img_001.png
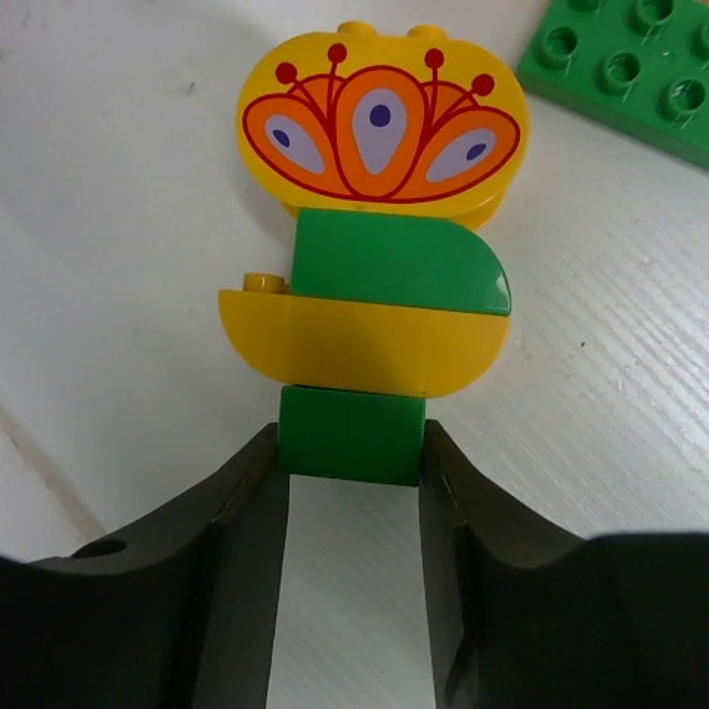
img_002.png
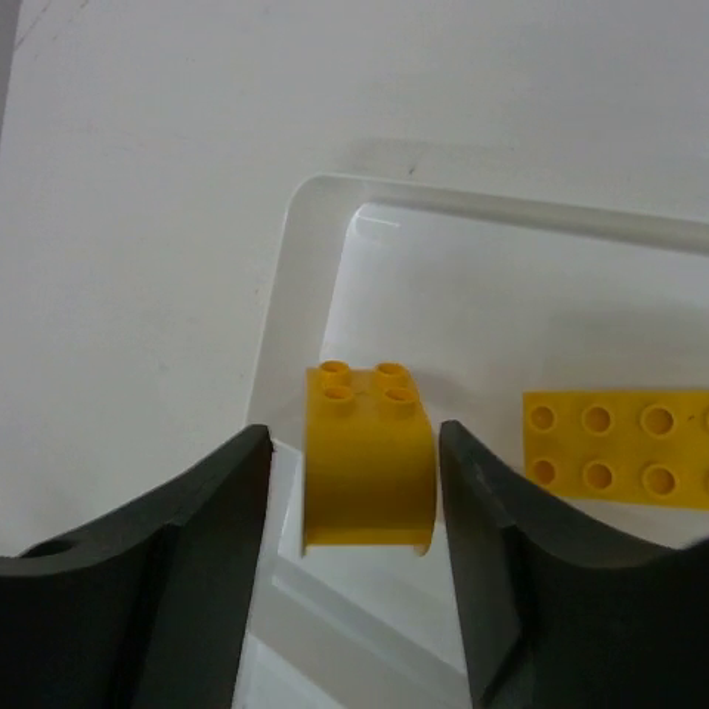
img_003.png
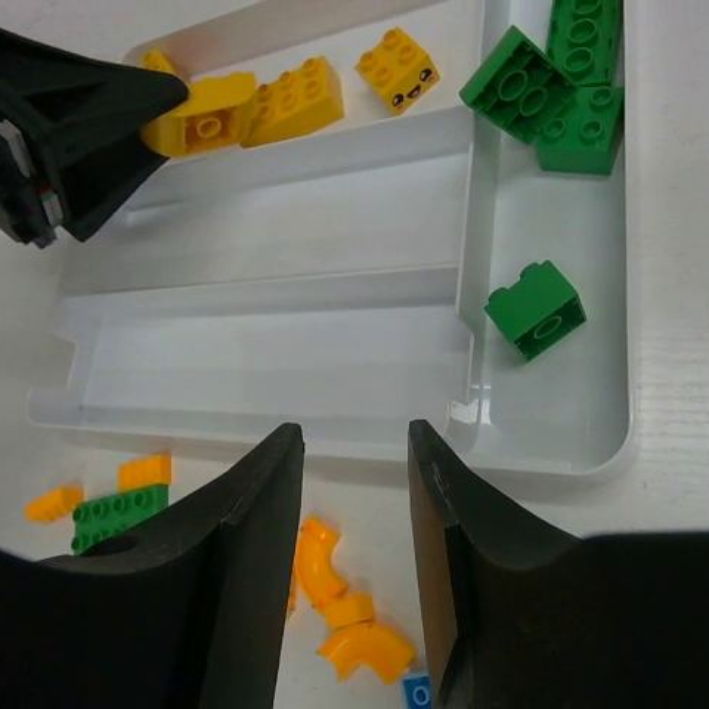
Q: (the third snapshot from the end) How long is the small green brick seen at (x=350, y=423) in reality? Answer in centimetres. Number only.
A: 3.1
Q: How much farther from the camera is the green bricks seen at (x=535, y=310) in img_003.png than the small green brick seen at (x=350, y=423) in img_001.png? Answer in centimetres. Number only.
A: 9.6
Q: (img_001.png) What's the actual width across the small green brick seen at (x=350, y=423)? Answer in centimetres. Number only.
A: 1.9
